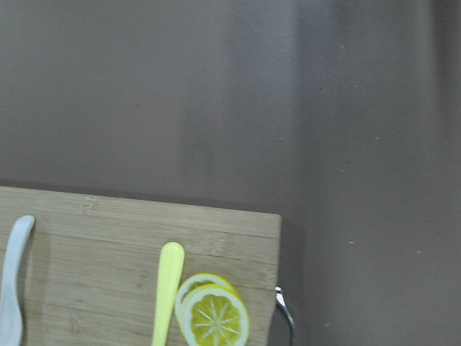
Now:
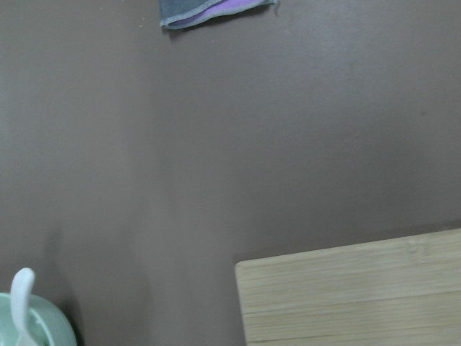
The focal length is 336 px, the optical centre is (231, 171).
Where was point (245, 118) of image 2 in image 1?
[20, 73]
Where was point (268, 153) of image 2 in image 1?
[28, 106]
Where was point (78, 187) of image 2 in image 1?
out of view
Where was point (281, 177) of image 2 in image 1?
[31, 128]
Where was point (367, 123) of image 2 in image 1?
[100, 102]
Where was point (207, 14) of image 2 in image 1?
out of view
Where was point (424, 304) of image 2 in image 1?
[80, 245]
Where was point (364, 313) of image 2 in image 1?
[41, 241]
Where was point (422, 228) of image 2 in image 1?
[109, 192]
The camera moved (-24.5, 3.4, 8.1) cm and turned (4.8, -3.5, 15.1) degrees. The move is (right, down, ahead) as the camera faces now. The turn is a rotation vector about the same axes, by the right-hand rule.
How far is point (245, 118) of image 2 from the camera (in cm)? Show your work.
In image 1: (20, 73)
Lens distortion: small
Corrected for the turn = (20, 73) rotated by (-4.8, 3.5, -15.1) degrees = (36, 158)
Parallax in x = 36 - 245 = -209 px
Pixels from centre = 36 - 231 = -195 px
Depth = (focal length * move right - pixels from centre * move ahead) / parallax = (336 * (-24.5) - (-195) * 8.1) / (-209) = (-8232 - (-1579.5)) / (-209) = -6652.5 / (-209) = 31.8 cm
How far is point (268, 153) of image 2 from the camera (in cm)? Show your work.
In image 1: (28, 106)
Lens distortion: small
Corrected for the turn = (28, 106) rotated by (-4.8, 3.5, -15.1) degrees = (50, 186)
Parallax in x = 50 - 268 = -218 px
Pixels from centre = 50 - 231 = -181 px
Depth = (focal length * move right - pixels from centre * move ahead) / parallax = (336 * (-24.5) - (-181) * 8.1) / (-218) = (-8232 - (-1466.1)) / (-218) = -6765.9 / (-218) = 31.0 cm
